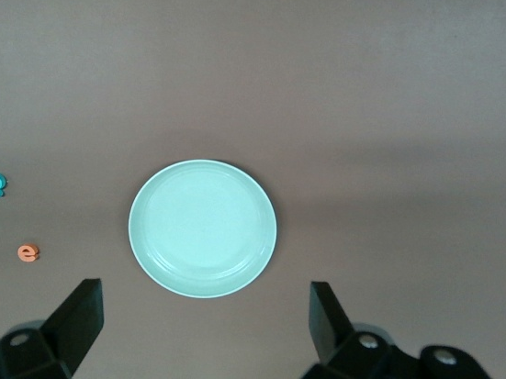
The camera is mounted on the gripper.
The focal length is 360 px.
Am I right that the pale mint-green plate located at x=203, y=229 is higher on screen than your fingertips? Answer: Yes
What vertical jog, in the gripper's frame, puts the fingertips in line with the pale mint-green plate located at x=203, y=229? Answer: Down by 75 mm
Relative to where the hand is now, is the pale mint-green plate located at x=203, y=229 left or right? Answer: Left
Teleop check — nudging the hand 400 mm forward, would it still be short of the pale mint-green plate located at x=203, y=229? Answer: No
